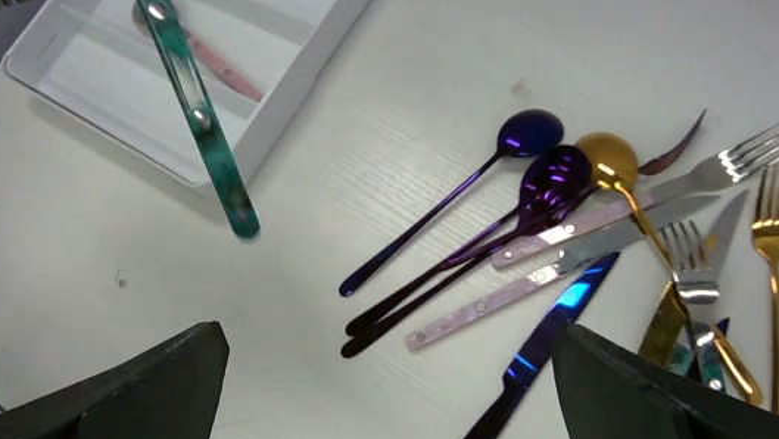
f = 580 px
A vertical line sweeps across the photo from left to right. Which does it reach last, the silver fork at [762, 150] or the purple spoon at [529, 133]?
Answer:
The silver fork
If I stand where the camera is, which way do I move my hand to go from the silver fork at [762, 150] to the purple spoon at [529, 133], left or right?
Answer:
Left
